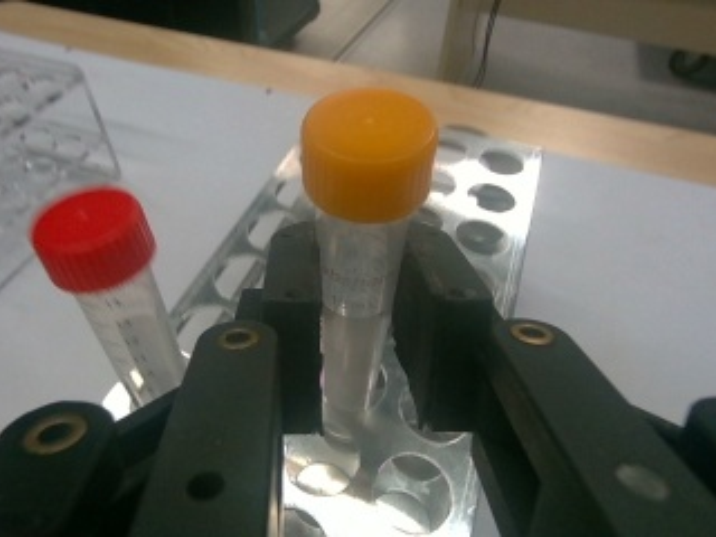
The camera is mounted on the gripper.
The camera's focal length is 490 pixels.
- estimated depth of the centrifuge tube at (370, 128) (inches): 2.4
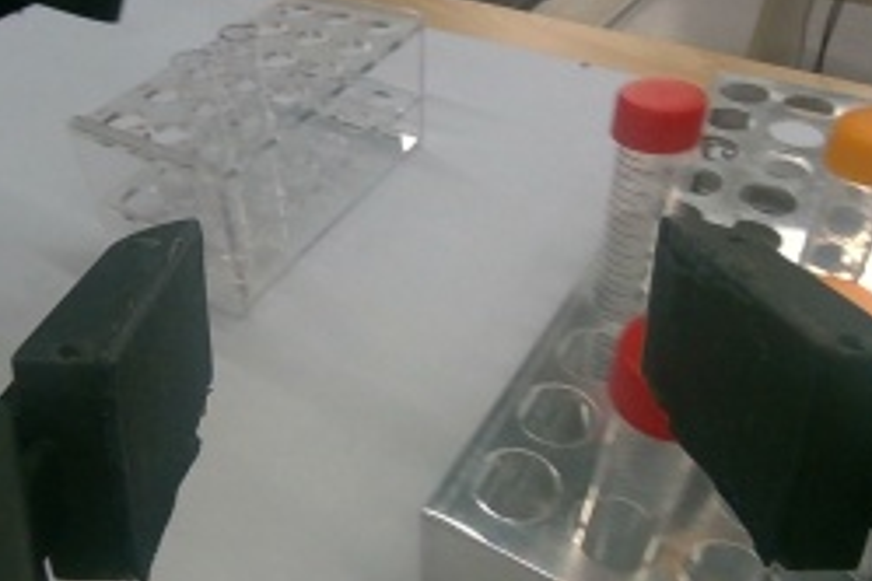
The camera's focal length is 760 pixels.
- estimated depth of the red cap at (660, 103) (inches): 6.9
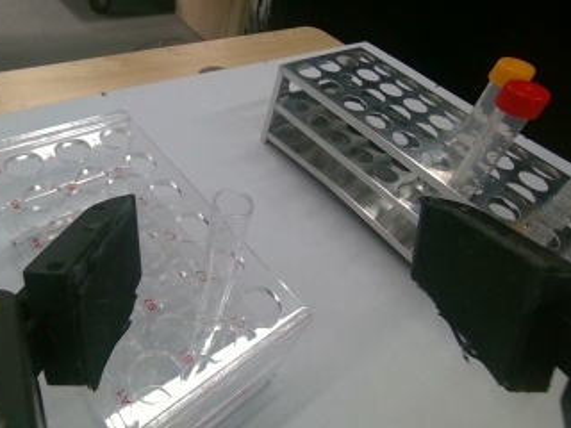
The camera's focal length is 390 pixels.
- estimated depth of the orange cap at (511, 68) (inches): 8.9
